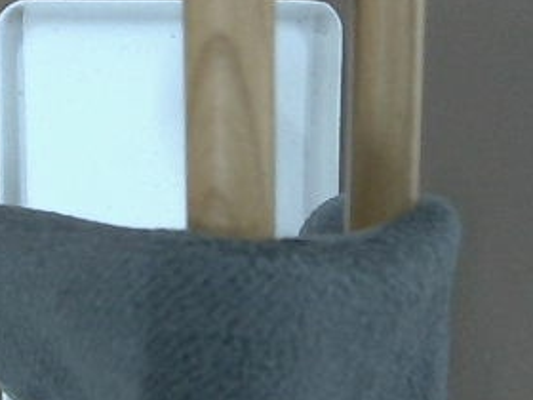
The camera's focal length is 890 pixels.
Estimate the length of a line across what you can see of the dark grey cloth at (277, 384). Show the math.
Actual span ≈ 8.1 cm
Endpoints: (0, 384), (444, 384)
Apparent span = 444 - 0 = 444 px
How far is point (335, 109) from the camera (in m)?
0.285
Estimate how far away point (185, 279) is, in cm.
12.8
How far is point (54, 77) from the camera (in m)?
0.267
